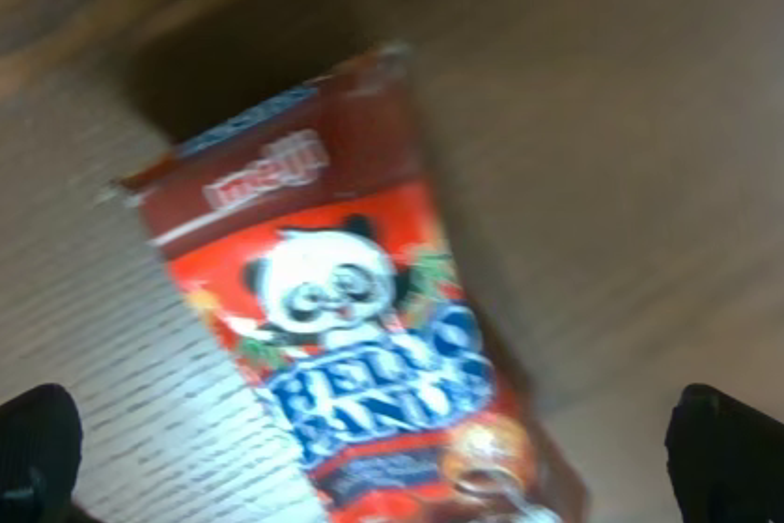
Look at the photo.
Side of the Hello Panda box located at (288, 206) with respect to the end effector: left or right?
left
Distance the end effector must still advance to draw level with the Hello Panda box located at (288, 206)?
1.7 in
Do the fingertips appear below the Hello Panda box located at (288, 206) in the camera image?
yes
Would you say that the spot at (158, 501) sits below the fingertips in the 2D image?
yes
